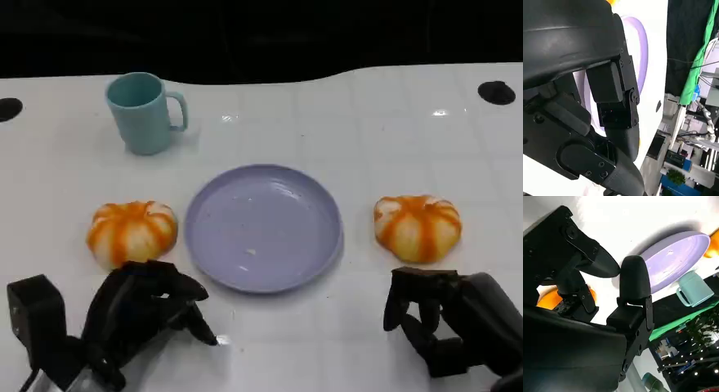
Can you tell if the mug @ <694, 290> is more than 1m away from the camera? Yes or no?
no

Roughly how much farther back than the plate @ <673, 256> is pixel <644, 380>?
~1.03m

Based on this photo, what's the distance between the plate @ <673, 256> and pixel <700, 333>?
~4.00m

